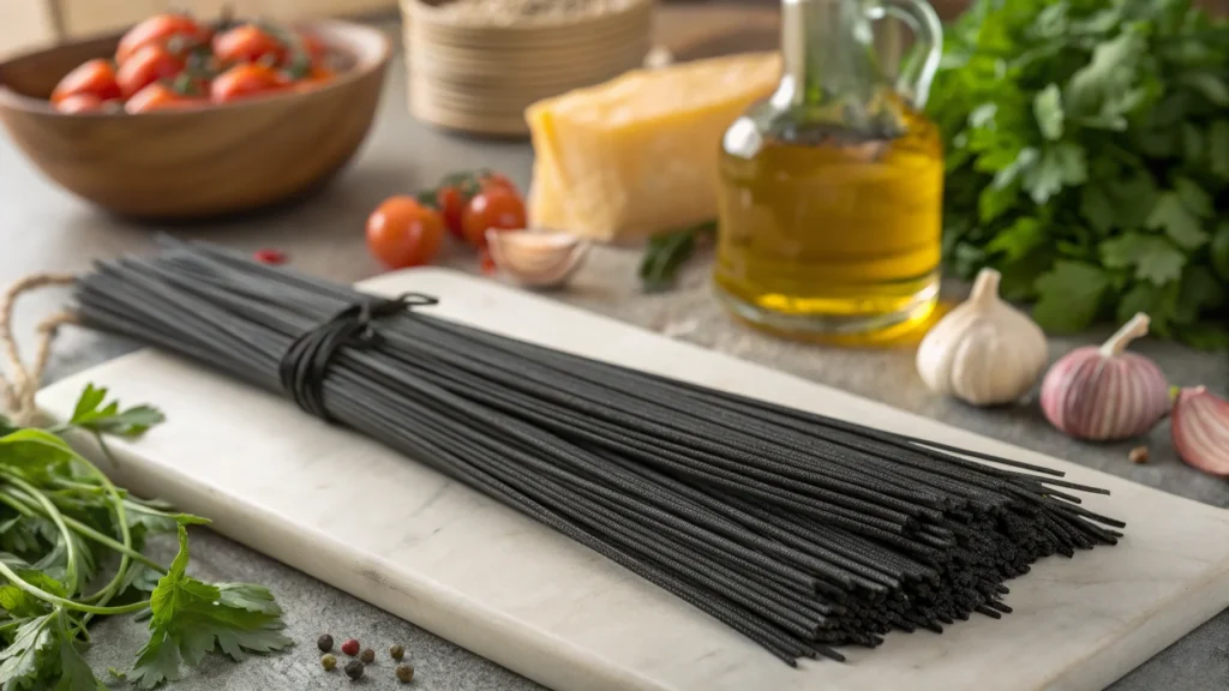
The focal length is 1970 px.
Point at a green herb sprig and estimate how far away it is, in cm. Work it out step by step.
Location: (670, 256)
Edge pixels: (641, 284), (715, 221)
Apparent span = sqrt((715 - 641)**2 + (284 - 221)**2) = 97 px
True span ~ 3.4 cm
Depth = focal length * true span / apparent span = 1970 * 3.4 / 97 = 69.1 cm
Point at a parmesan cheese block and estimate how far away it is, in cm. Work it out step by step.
Location: (641, 146)
Edge pixels: (529, 210), (778, 67)
Apparent span = sqrt((778 - 529)**2 + (210 - 67)**2) = 287 px
True span ~ 10.3 cm
Depth = focal length * true span / apparent span = 1970 * 10.3 / 287 = 70.7 cm
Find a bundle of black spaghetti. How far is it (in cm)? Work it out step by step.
Location: (628, 457)
Edge pixels: (83, 281), (1115, 539)
Apparent span = sqrt((1115 - 83)**2 + (539 - 281)**2) = 1064 px
True span ~ 26.9 cm
Depth = focal length * true span / apparent span = 1970 * 26.9 / 1064 = 49.8 cm
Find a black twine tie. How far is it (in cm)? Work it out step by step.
Location: (331, 338)
Edge pixels: (286, 390), (420, 293)
Apparent span = sqrt((420 - 286)**2 + (390 - 293)**2) = 165 px
True span ~ 4.7 cm
Depth = focal length * true span / apparent span = 1970 * 4.7 / 165 = 56.1 cm
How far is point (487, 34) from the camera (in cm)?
79.3
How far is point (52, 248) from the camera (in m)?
0.733
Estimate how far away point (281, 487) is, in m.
0.528
